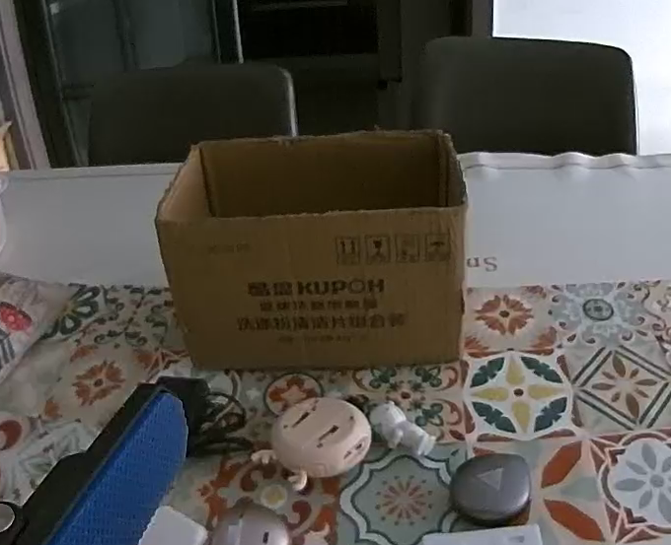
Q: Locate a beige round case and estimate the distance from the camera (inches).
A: <320, 435>, 16.5 inches
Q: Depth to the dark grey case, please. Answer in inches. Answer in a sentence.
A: Measured from the camera, the dark grey case is 14.8 inches away.
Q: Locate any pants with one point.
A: I can't tell, because I don't see any pants.
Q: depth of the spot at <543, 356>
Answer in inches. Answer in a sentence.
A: Relative to the camera, the spot at <543, 356> sits at a depth of 19.9 inches.
